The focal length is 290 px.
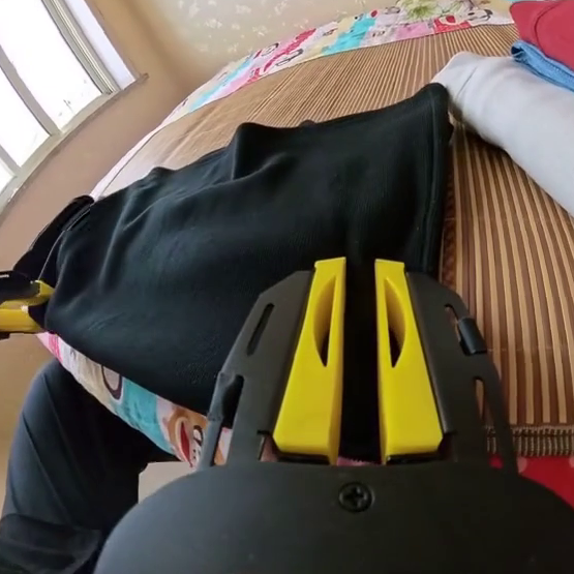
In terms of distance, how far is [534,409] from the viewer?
90 millimetres

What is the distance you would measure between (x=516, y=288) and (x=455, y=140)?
168 millimetres

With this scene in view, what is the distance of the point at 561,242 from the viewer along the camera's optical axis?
120 mm

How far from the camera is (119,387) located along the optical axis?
0.260 m

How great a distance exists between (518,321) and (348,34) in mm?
1128

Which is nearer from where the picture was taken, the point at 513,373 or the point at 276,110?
the point at 513,373

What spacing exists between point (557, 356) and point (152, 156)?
98.2cm

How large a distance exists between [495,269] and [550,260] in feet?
0.118

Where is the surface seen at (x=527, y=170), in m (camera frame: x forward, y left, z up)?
(0.144, -0.165, 0.083)

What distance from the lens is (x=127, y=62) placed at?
1358mm

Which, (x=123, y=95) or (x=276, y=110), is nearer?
(x=276, y=110)

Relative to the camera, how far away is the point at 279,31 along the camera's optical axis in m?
1.204

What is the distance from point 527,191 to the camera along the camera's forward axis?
0.492ft

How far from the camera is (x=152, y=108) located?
1.553 m

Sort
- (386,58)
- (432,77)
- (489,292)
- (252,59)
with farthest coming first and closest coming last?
(252,59) → (386,58) → (432,77) → (489,292)

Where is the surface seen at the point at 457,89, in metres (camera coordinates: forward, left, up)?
(0.191, -0.145, 0.181)

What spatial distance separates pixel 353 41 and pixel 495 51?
52.8cm

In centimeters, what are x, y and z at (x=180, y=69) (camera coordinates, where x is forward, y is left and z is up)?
(159.4, 80.3, 142.3)

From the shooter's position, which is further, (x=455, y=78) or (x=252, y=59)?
(x=252, y=59)

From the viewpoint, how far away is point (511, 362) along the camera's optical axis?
0.106m

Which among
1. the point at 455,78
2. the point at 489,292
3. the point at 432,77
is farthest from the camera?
the point at 432,77

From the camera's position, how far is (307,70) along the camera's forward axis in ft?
1.998

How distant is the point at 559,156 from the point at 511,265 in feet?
0.244
